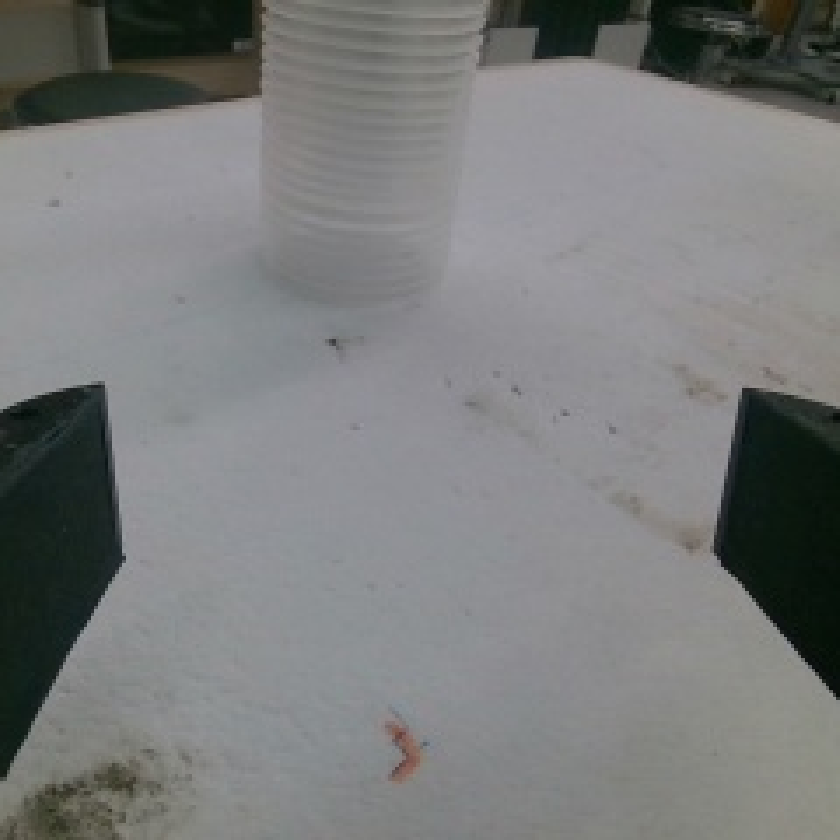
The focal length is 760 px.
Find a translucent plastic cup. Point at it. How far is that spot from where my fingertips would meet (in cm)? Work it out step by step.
Where the fingertips would meet: pixel (415, 470), depth ≈ 11.4 cm
Translucent plastic cup: pixel (369, 61), depth ≈ 21.8 cm
Ahead = object depth - fingertip depth = 21.8 - 11.4 = 10.4 cm
Right of the fingertips ≈ -0.4 cm
Down from the fingertips ≈ -11.1 cm
Total distance = √(ahead² + right² + down²) = √(10.4² + (-0.4)² + (-11.1)²) = 15.2 cm
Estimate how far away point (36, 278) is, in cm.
26.3
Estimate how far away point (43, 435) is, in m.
0.086
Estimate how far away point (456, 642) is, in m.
0.153
